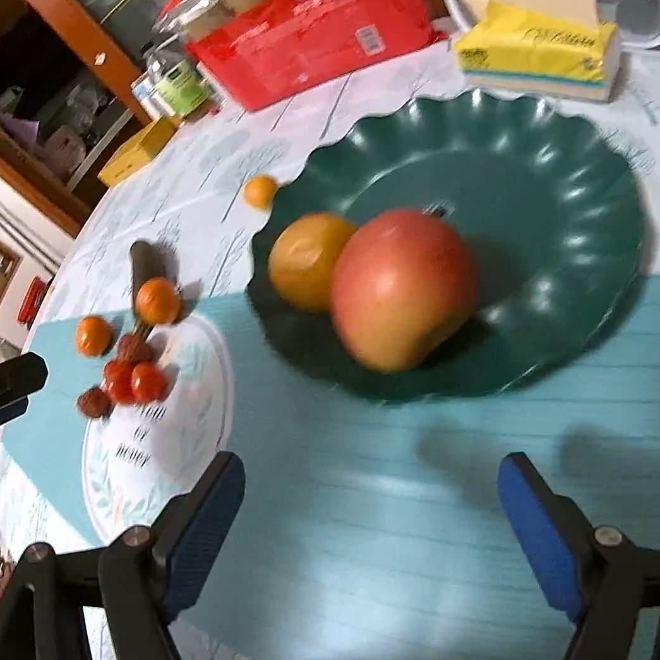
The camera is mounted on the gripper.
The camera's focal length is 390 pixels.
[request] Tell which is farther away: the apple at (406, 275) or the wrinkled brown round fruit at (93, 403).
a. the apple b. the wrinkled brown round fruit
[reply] b. the wrinkled brown round fruit
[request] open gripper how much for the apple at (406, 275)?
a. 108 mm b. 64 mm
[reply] b. 64 mm
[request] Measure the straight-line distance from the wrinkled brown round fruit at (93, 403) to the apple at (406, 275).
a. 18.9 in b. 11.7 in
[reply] b. 11.7 in
